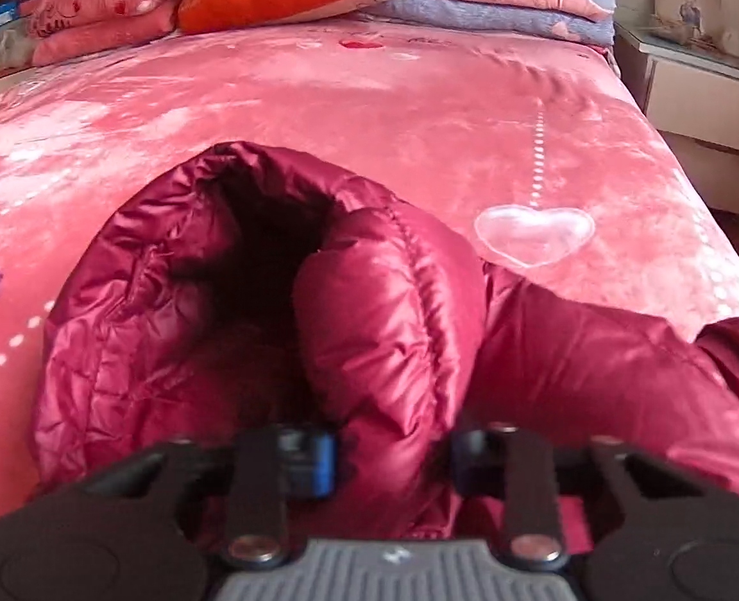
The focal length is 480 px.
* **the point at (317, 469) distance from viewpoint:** 9.7 centimeters
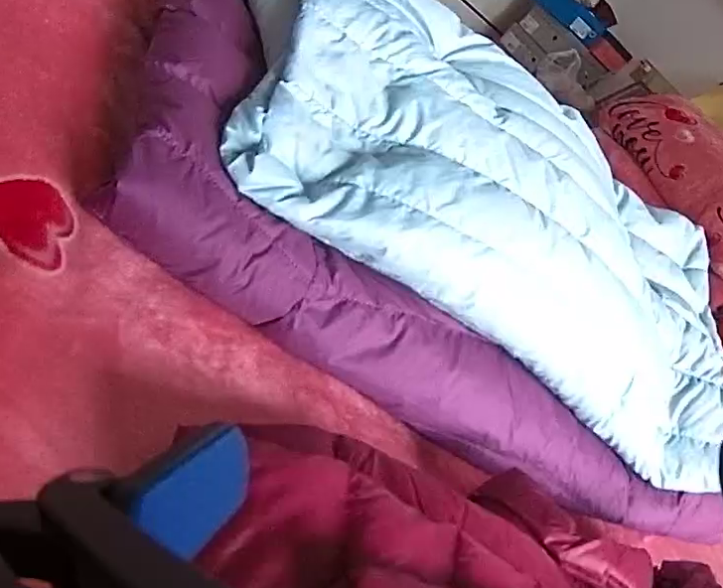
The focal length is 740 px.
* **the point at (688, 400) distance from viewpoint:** 46.1 centimeters
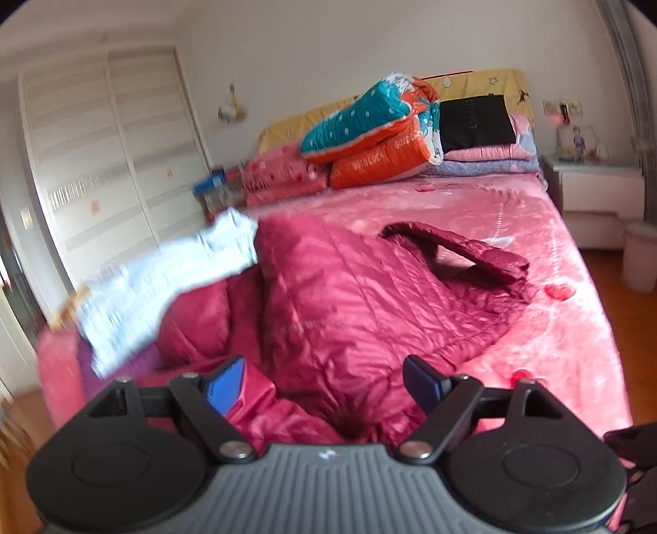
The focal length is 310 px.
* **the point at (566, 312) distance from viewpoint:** 29.0 centimeters
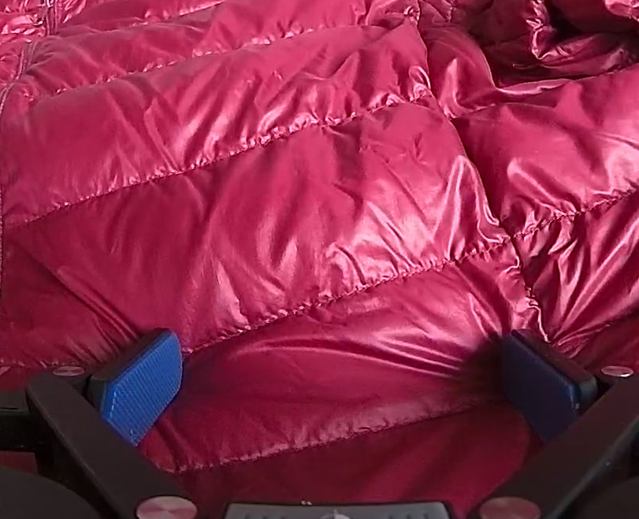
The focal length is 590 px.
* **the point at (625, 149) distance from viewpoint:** 17.0 centimeters
